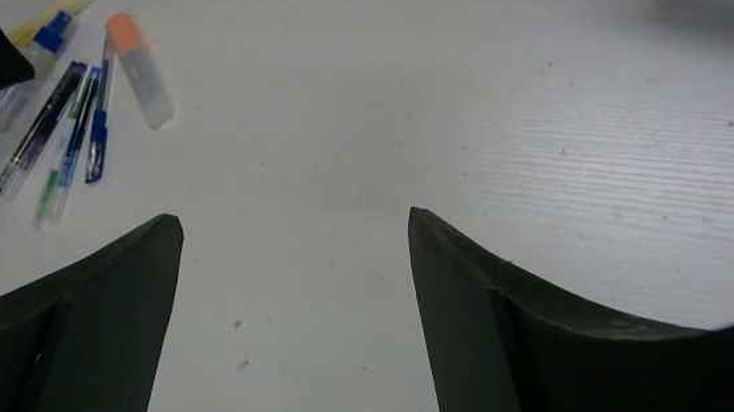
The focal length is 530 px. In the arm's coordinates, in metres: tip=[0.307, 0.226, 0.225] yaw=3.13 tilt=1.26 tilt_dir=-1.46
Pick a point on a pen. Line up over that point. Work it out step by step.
Pen: at (23, 159)
Spot straight below the gripper: (423, 294)
Offset right in the image: about -0.350 m
Offset up in the image: about 0.135 m
Image right, in the arm's axes = (cos(yaw), sin(yaw)) = (cos(3.13), sin(3.13)) = (-1.000, 0.012)
Image up, in the arm's axes = (-sin(yaw), cos(yaw)) = (-0.012, -1.000)
Move = offset right * image right + offset up * image up = -0.350 * (-1.000, 0.012) + 0.135 * (-0.012, -1.000) = (0.348, -0.139) m
Target = tip + move = (0.307, 0.226) + (0.348, -0.139) = (0.655, 0.087) m
Distance to move = sqrt(0.348^2 + (-0.139)^2) = 0.375 m
Lined up to begin with (within 0.02 m)? 0.375 >= 0.02, so no
